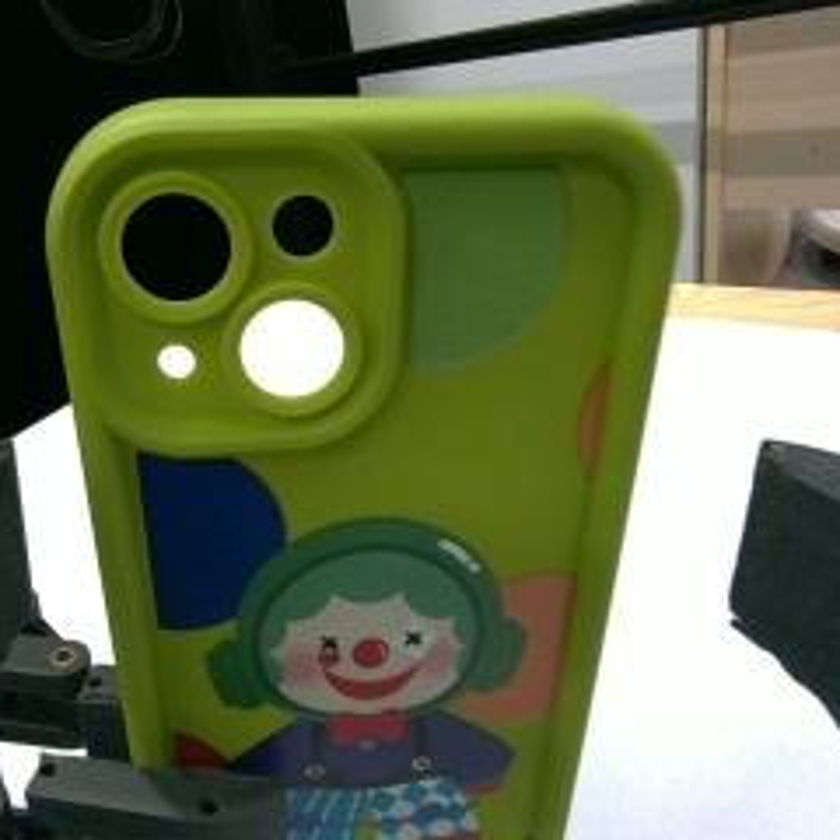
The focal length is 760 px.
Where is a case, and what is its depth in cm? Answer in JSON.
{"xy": [365, 526], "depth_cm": 9.0}
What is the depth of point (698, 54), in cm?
125.2
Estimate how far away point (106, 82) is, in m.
1.429
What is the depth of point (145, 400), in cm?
8.3
